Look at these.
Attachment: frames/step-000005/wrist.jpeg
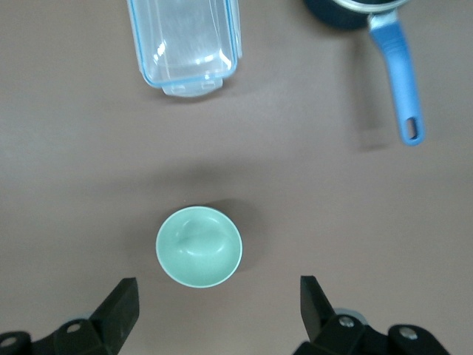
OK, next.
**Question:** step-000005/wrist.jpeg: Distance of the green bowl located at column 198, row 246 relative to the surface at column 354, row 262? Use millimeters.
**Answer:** 270 mm

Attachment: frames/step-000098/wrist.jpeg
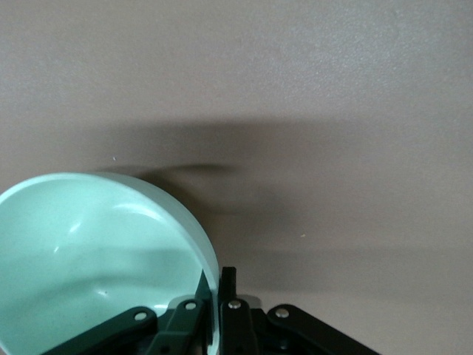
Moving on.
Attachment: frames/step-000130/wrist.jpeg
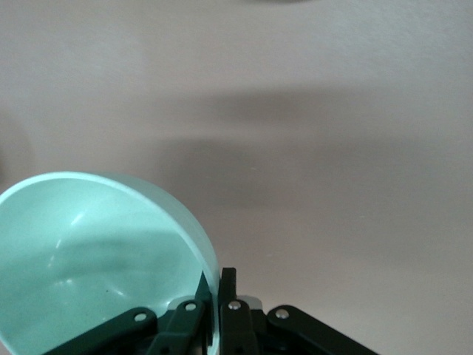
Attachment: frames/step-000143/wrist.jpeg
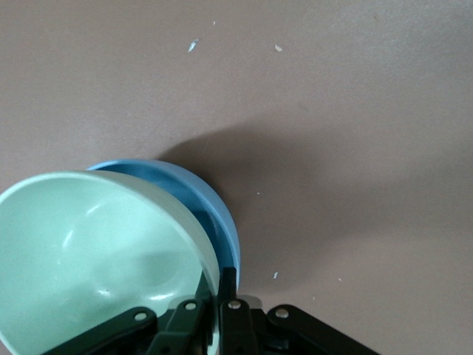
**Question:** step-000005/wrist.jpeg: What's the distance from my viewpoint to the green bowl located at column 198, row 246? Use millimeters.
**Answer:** 487 mm

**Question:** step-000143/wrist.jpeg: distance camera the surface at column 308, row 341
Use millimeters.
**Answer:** 93 mm

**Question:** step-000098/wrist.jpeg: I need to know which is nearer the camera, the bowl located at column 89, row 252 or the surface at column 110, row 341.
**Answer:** the surface at column 110, row 341

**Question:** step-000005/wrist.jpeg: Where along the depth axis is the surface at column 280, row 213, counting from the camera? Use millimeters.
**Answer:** 480 mm

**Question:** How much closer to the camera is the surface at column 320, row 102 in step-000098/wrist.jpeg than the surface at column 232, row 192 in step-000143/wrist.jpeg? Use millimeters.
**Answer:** 62 mm

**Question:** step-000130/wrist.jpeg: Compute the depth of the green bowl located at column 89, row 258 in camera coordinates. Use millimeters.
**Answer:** 175 mm

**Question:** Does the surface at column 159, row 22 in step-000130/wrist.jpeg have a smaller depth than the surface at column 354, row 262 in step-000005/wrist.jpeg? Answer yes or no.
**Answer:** yes

